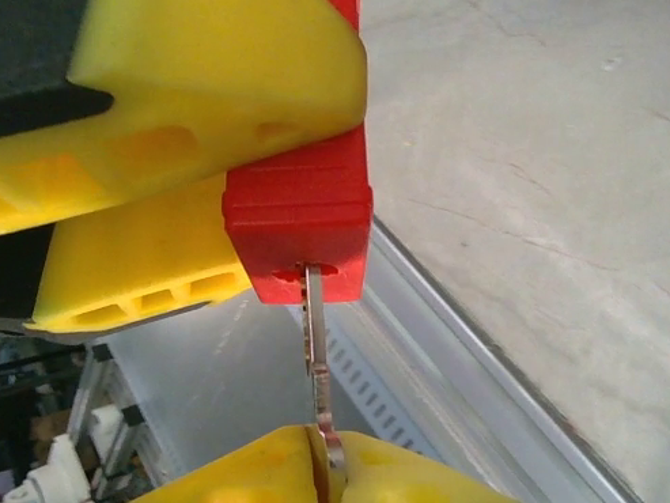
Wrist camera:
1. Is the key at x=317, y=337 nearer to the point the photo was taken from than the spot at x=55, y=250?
Yes.
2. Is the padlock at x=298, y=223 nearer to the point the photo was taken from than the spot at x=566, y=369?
Yes.
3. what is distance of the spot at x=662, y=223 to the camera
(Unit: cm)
Approximately 26.7 cm.
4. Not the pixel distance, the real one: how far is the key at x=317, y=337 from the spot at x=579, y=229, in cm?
About 25.5 cm.
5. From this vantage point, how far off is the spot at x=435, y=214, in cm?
It's about 35.8 cm away.
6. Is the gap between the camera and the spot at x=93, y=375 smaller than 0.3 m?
No.
